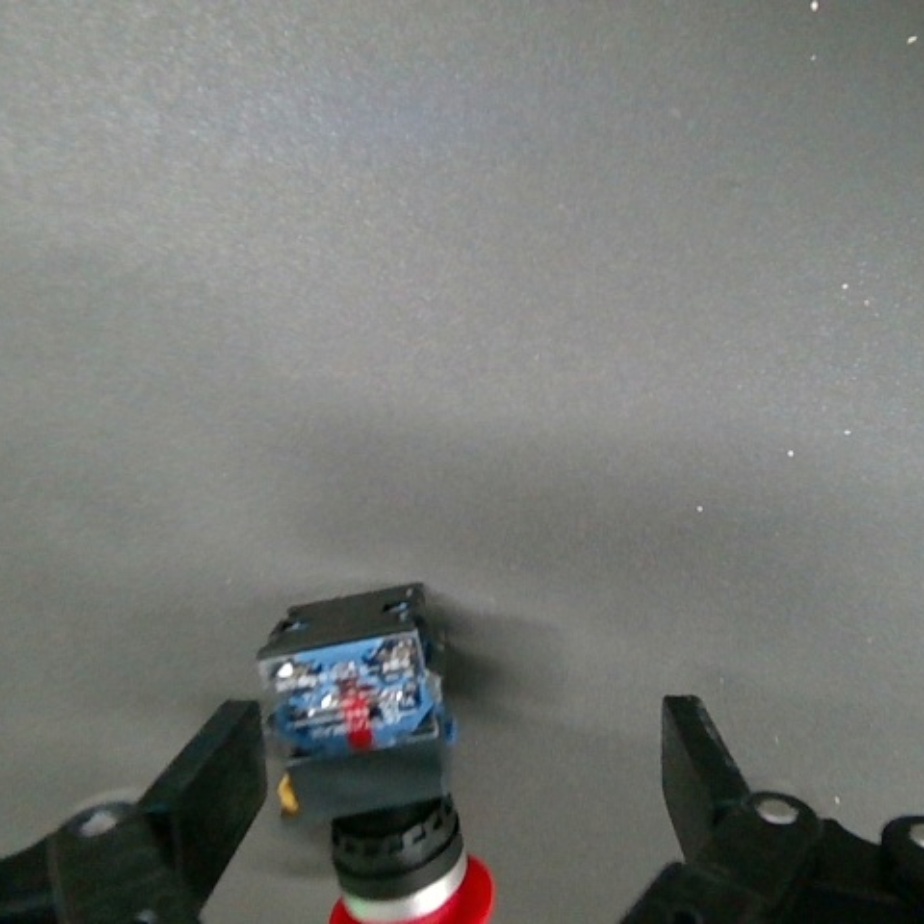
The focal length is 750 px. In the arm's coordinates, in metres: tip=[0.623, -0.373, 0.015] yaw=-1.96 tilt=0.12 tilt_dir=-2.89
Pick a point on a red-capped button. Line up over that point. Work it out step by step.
Red-capped button: pixel (372, 772)
Where the gripper would land: (464, 711)
Offset right in the picture ≈ -0.018 m
Offset up in the picture ≈ 0.005 m (measured parallel to the ground, though from here the point appears below the landing spot)
Picture right, in the arm's axes = (cos(yaw), sin(yaw)) = (cos(-1.96), sin(-1.96)) = (-0.379, -0.925)
Picture up, in the arm's axes = (-sin(yaw), cos(yaw)) = (0.925, -0.379)
Move = offset right × picture right + offset up × picture up = -0.018 × (-0.379, -0.925) + 0.005 × (0.925, -0.379) = (0.011, 0.015) m
Target = tip + move = (0.623, -0.373) + (0.011, 0.015) = (0.634, -0.358) m
Length of the move = √(0.011² + 0.015²) = 0.019 m
Already lined up (within 0.02 m)? 0.019 < 0.02, so yes
